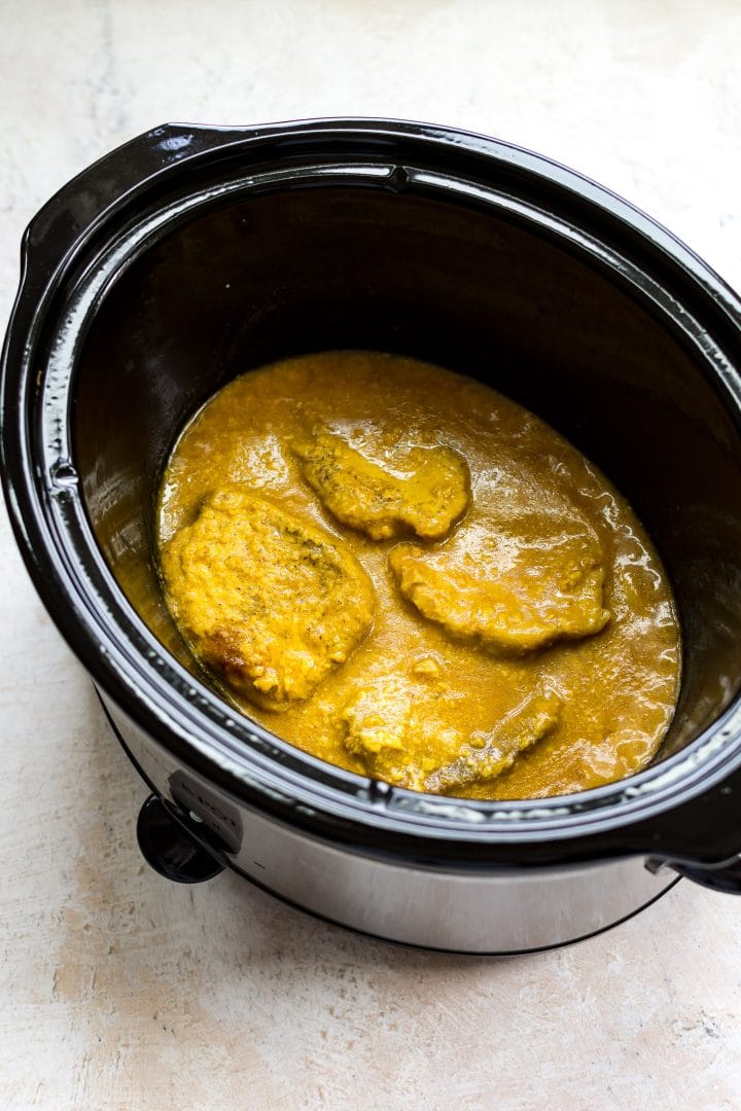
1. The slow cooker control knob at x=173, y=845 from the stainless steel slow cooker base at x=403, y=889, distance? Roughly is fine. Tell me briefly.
Best guess: 6 inches.
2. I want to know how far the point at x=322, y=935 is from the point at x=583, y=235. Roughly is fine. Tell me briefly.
~15 inches
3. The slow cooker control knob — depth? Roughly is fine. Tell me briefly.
About 35 inches.
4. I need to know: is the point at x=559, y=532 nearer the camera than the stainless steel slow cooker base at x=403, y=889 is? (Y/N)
N
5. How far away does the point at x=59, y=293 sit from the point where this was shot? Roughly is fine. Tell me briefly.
Close to 33 inches.
